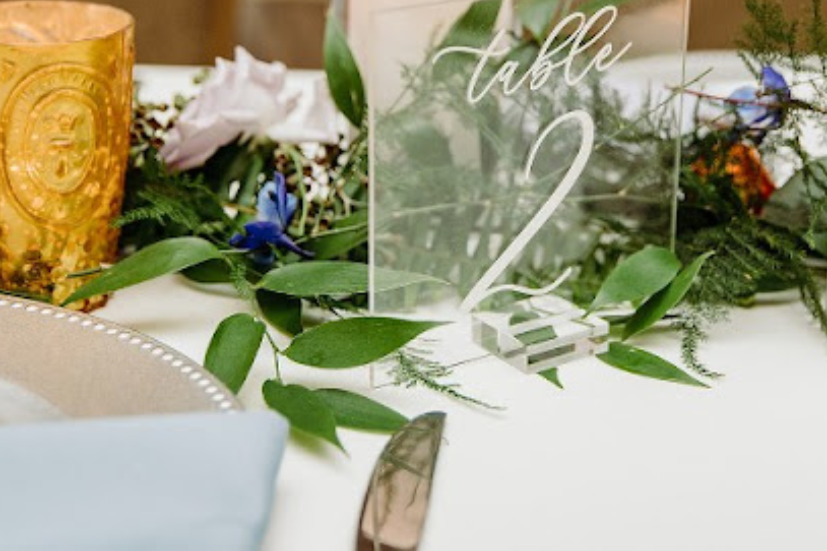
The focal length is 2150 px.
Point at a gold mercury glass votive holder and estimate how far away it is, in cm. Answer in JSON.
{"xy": [35, 139], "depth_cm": 84.3}
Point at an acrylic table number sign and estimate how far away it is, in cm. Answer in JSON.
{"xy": [523, 159], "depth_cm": 87.4}
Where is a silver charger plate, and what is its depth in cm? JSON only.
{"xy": [49, 366], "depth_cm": 78.1}
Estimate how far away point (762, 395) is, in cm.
83.4
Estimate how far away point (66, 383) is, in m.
0.77
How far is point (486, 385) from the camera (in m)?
0.83
